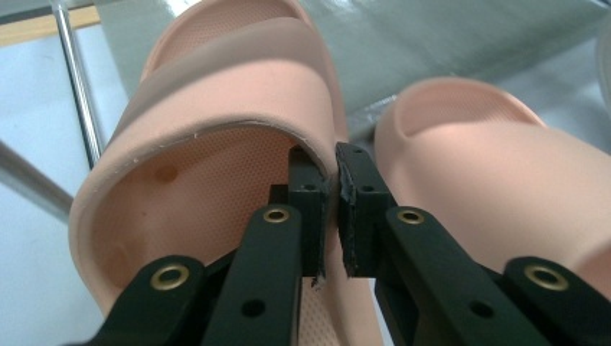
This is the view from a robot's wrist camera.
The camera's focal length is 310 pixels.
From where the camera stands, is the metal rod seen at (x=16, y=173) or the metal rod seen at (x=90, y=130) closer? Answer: The metal rod seen at (x=16, y=173).
